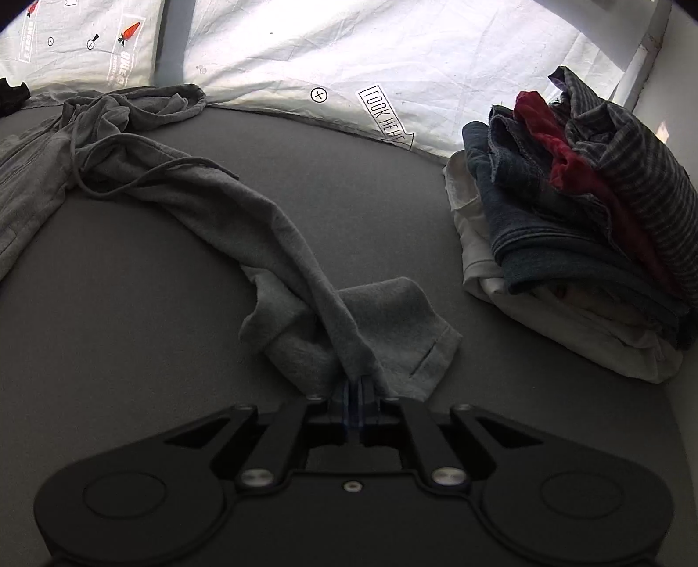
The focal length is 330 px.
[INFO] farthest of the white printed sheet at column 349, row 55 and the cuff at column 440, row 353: The white printed sheet
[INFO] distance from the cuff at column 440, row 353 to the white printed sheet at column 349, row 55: 49.6 centimetres
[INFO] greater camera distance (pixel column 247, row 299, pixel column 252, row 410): Pixel column 247, row 299
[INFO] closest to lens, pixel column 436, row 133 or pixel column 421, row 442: Pixel column 421, row 442
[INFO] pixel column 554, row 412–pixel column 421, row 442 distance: 19.4 centimetres
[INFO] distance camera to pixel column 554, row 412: 19.4 centimetres
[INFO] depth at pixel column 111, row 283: 17.8 centimetres
